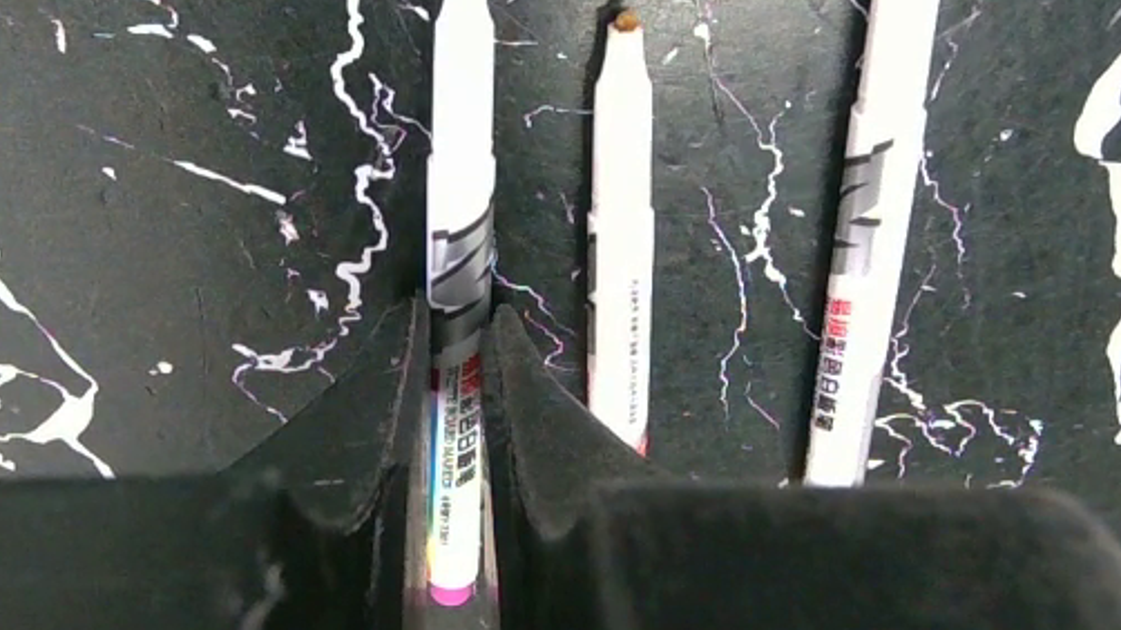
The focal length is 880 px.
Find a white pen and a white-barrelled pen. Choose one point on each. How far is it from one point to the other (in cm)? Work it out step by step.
White pen: at (889, 115), depth ≈ 12.3 cm
White-barrelled pen: at (463, 99), depth ≈ 12.4 cm
Offset in the image plane ≈ 6.0 cm
Depth offset = 12.4 - 12.3 = 0.1 cm
Total distance = sqrt(offset in the image plane^2 + depth offset^2) = sqrt(6.0^2 + 0.1^2) = 6.0 cm
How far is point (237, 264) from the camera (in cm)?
14.2
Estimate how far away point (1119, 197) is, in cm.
14.1
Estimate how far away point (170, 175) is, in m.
0.13
